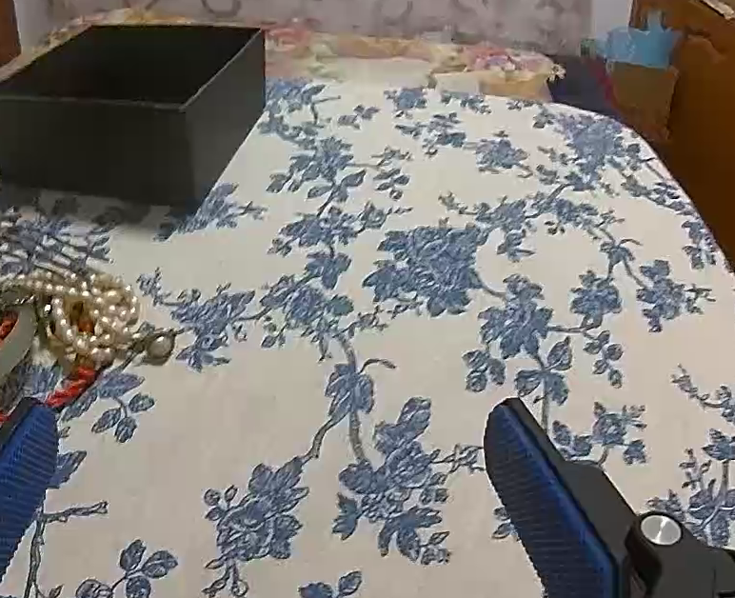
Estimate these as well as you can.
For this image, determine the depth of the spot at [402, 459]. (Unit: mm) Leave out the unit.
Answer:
187
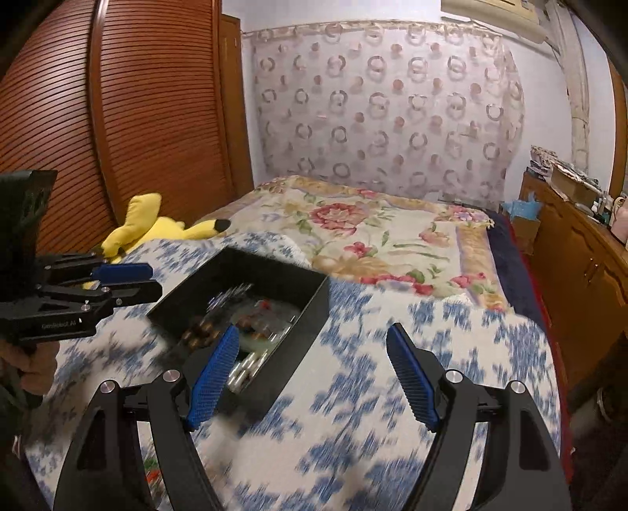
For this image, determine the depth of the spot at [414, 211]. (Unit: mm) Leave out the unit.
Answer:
1113
